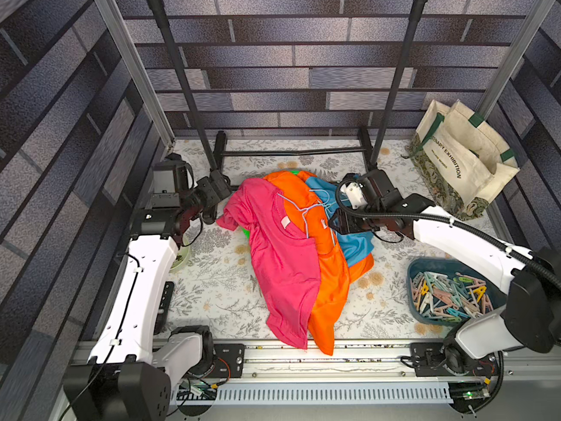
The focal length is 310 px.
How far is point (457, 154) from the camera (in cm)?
92.2
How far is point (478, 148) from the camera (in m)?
1.027
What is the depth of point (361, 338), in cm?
79.1
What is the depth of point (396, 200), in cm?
66.6
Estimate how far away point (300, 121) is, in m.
1.226
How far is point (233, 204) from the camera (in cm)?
92.2
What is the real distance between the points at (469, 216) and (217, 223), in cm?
80.8
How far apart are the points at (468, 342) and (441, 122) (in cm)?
60.7
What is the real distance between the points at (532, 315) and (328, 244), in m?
0.490
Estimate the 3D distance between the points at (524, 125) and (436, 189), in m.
0.321
